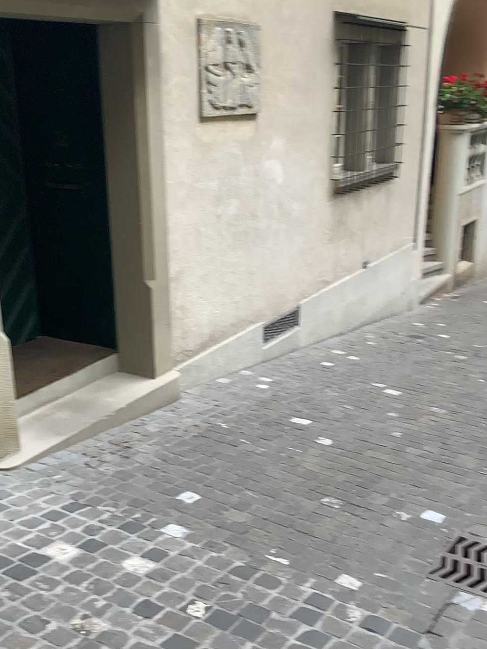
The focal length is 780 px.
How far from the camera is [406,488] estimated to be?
13.1ft

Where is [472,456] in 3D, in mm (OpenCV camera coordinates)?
(1330, 766, 4539)

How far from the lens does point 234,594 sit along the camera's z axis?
2.85 meters

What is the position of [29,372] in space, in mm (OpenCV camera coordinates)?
(-1331, 296, 4800)

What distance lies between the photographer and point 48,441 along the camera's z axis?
161 inches

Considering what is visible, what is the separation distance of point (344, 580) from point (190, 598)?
0.64 m

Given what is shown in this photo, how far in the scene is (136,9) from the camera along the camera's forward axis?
4330 millimetres

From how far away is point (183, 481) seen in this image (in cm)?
385

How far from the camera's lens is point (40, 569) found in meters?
2.89

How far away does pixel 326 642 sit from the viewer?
8.56ft

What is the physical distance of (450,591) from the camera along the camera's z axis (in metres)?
3.04

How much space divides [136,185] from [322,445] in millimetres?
1904

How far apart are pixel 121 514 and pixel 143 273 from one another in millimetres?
1839

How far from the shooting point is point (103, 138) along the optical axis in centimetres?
483

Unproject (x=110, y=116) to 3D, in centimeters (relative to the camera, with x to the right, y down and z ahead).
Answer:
(-81, -126, 474)
